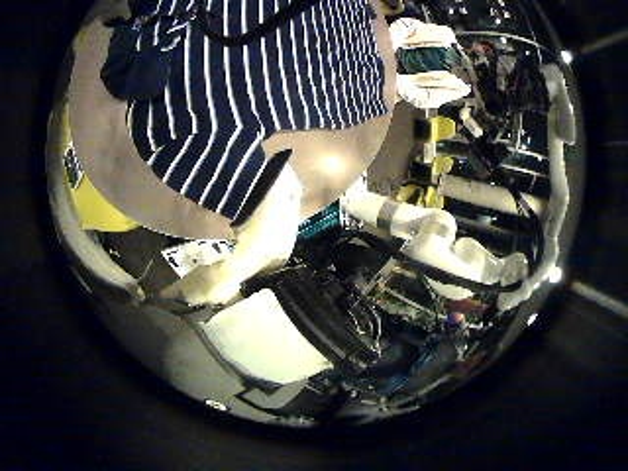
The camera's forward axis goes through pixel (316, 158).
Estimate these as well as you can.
Find the distance between the spot at pixel x=417, y=187 and the camera.
235.4 centimeters
Is the separation between the spot at pixel x=397, y=144 and the camera under 100 centimeters?
no
For this image, determine the depth of the spot at pixel x=263, y=40.
18.2 centimeters
Where along the depth axis is the spot at pixel x=240, y=103, counting from the camera?
17.8 centimeters
Are the camera and the spot at pixel x=417, y=163 more than 100 centimeters apart?
yes
